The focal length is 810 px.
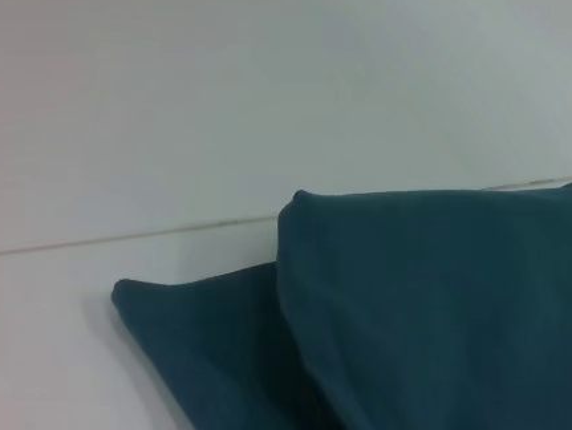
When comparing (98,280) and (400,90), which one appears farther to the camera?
(400,90)

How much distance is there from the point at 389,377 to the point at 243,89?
0.229 meters

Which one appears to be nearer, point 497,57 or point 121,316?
point 121,316

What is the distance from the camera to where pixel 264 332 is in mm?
301

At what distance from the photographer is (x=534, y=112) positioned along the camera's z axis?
0.498 metres

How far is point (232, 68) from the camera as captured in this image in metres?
0.479

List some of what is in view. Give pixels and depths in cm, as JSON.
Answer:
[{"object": "shirt", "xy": [536, 373], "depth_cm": 29.6}]

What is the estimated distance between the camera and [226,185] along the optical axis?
1.263 feet

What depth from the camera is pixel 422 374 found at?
284 mm

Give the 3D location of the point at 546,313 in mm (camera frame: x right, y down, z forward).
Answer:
(105, 40, 322)

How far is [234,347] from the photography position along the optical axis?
294 millimetres

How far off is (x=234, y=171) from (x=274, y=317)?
0.107 m

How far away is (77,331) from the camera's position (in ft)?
0.977

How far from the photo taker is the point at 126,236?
34.4 centimetres

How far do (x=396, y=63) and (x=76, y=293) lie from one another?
11.29 inches

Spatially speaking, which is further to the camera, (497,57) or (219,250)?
(497,57)

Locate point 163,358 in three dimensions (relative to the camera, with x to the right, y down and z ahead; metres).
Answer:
(-0.043, 0.051, 0.286)

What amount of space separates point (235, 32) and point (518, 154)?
19.2 cm
